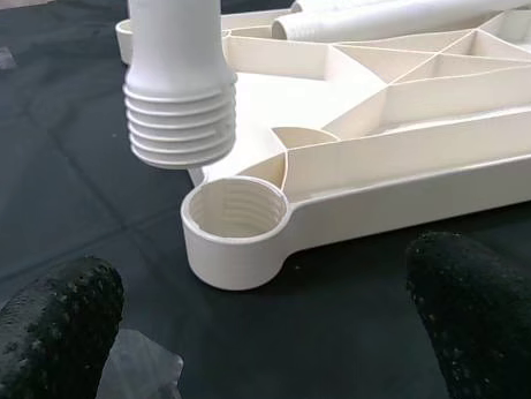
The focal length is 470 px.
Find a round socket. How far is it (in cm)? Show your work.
Pixel: (235, 210)
Opposite edges: (236, 177), (236, 288)
Span in the image = 288 - 177 = 111 px
Real span ~ 5.9 cm
Distance from the camera = focal length * real span / span in the image = 470 * 5.9 / 111 = 25.0 cm
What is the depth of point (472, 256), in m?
0.083
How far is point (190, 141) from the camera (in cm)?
18.6
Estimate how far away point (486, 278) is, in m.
0.077
